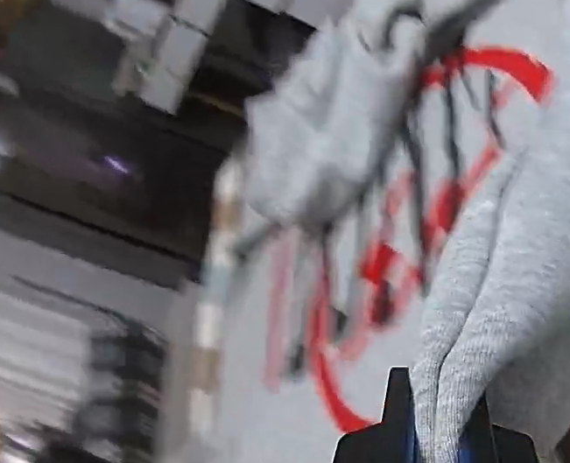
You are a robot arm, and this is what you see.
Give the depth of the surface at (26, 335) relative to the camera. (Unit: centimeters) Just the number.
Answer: 312.8
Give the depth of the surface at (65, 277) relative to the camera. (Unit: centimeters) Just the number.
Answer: 304.6
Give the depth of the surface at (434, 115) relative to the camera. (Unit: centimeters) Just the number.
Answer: 32.2
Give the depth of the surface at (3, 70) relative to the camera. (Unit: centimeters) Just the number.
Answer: 186.1
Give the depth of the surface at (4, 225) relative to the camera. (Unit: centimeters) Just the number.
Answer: 274.4
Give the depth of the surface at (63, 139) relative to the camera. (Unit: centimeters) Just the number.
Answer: 216.2
